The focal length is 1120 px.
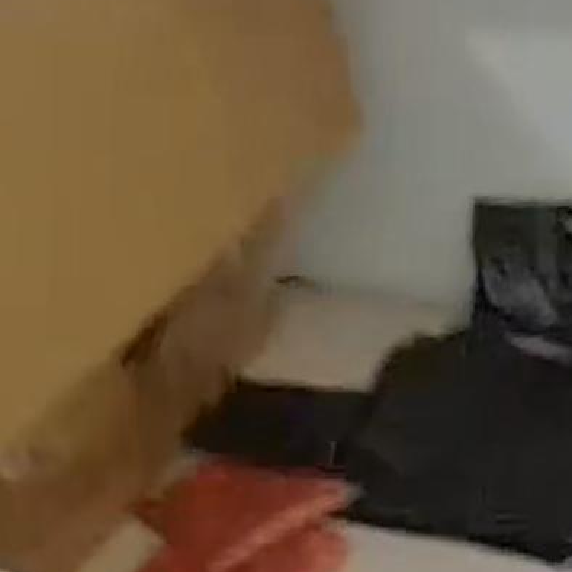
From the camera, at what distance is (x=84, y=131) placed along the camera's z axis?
0.755 metres

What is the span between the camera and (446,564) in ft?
2.423

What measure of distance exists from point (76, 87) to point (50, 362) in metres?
0.183

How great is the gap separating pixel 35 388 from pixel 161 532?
0.155 metres

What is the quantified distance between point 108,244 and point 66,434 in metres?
0.132

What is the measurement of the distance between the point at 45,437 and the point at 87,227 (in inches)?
5.66

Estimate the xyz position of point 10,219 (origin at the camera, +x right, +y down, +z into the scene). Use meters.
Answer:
(-0.180, -0.043, 0.742)

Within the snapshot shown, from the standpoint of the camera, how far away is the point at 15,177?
0.742 metres

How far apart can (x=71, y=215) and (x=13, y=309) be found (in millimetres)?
74

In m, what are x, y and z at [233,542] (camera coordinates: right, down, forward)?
(-0.038, 0.185, 0.809)

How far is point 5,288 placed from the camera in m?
0.742

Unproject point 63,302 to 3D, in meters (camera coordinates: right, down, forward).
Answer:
(-0.149, 0.011, 0.756)

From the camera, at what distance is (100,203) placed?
76.4cm

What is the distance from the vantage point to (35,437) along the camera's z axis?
749mm

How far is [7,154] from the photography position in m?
0.738

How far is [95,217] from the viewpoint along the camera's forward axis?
763 mm

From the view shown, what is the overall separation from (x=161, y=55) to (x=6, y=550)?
1.135 ft

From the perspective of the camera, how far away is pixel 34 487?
75.4 cm
